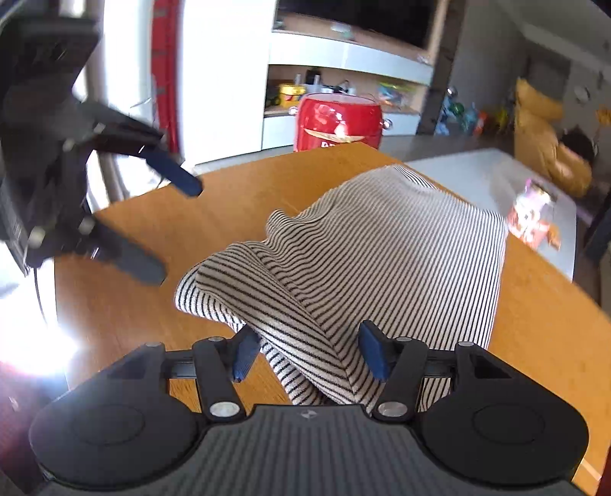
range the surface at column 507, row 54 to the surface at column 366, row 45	383.3 cm
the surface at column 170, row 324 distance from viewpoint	18.7 cm
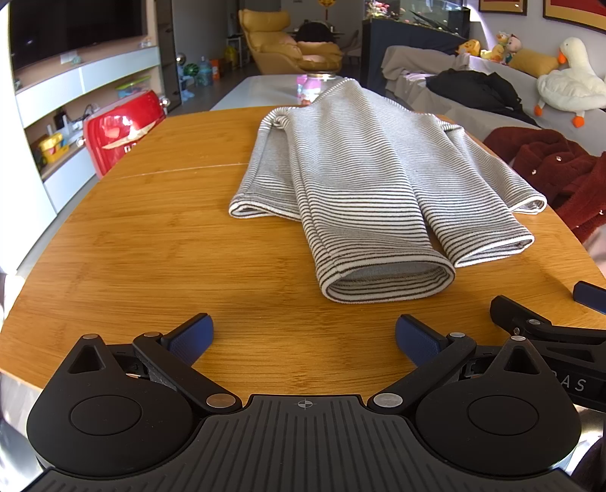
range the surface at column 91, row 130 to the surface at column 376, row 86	228.0 cm
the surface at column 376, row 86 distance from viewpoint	212.4 cm
